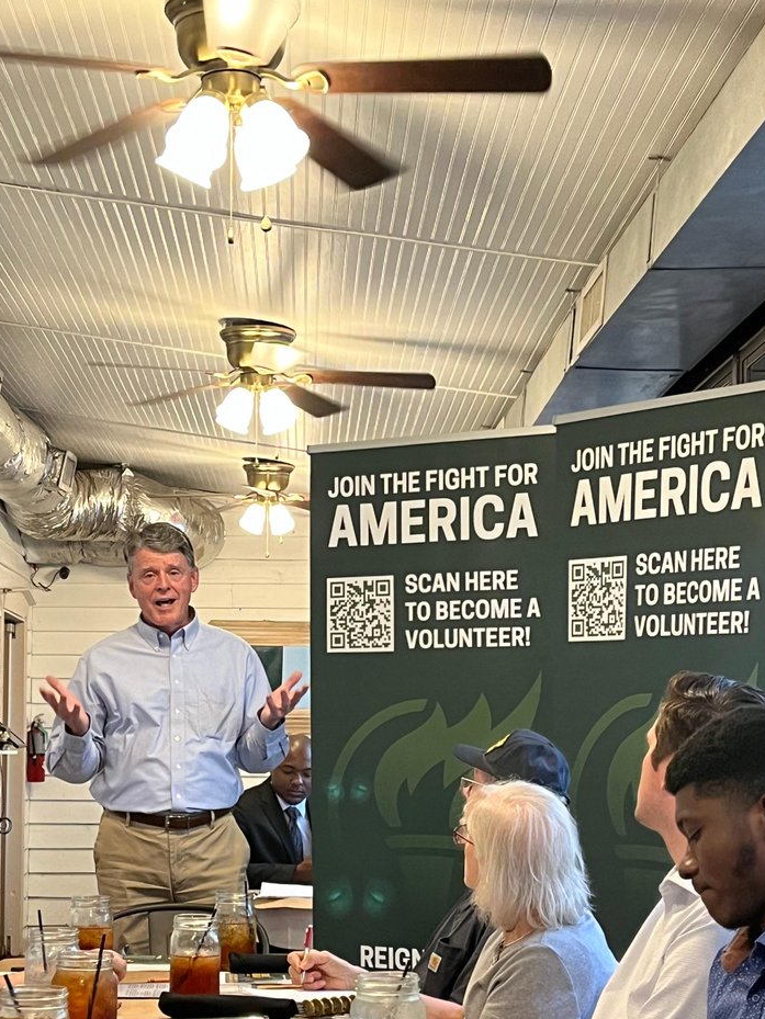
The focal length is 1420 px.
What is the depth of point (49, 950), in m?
2.367
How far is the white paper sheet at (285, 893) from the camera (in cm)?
531.2
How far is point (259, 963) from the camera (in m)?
3.014
